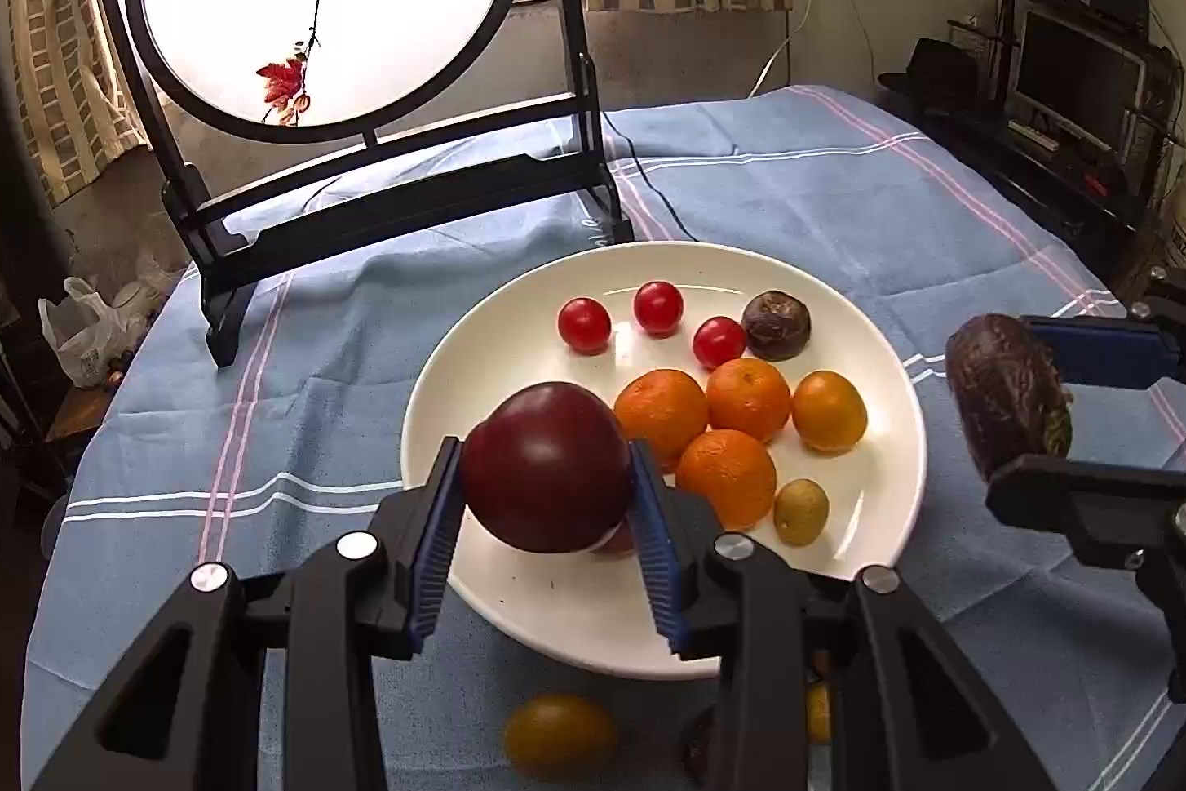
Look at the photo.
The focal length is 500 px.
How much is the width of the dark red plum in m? 0.037 metres
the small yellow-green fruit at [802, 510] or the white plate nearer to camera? the small yellow-green fruit
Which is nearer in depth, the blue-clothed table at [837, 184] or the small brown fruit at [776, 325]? the small brown fruit
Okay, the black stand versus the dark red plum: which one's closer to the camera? the dark red plum
